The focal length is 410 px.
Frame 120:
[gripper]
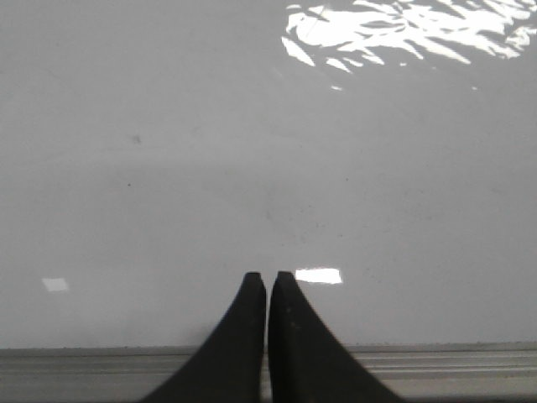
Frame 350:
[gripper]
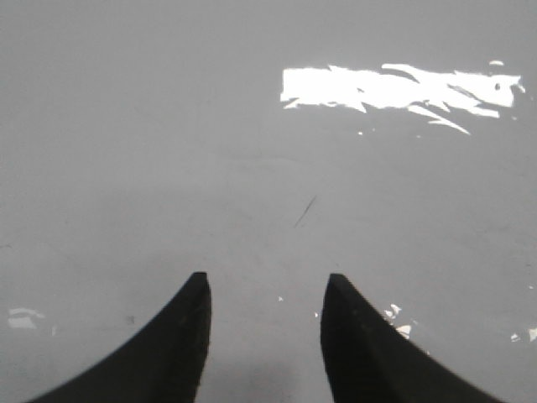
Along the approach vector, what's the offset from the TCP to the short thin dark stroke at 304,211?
6.7 centimetres.
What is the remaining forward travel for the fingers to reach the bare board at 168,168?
7.6 centimetres.
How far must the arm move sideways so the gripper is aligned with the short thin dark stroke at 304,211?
Right: 1.7 centimetres.
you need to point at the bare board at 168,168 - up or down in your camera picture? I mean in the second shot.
Up.
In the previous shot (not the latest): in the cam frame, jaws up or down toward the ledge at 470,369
Down.
